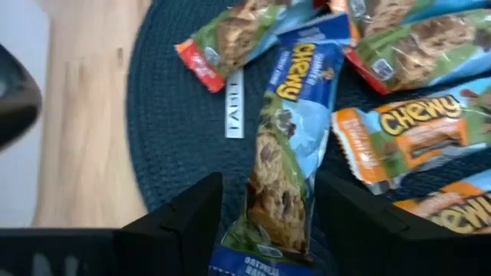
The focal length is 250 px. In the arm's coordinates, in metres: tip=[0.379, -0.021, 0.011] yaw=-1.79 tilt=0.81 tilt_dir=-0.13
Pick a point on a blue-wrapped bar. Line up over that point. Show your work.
Blue-wrapped bar: at (291, 154)
Going straight down, the gripper lands at: (270, 184)
Error right in the image ≈ 0.011 m
Error up in the image ≈ 0.013 m
Image right, in the arm's axes = (cos(yaw), sin(yaw)) = (cos(-1.79), sin(-1.79)) = (-0.217, -0.976)
Image up, in the arm's axes = (-sin(yaw), cos(yaw)) = (0.976, -0.217)
Move = error right · image right + error up · image up = 0.011 · (-0.217, -0.976) + 0.013 · (0.976, -0.217) = (0.010, -0.014) m
Goal = tip + move = (0.379, -0.021) + (0.010, -0.014) = (0.389, -0.035) m
Length of the move = √(0.010² + (-0.014)²) = 0.017 m
Lined up already (within 0.02 m)? 0.017 < 0.02, so yes
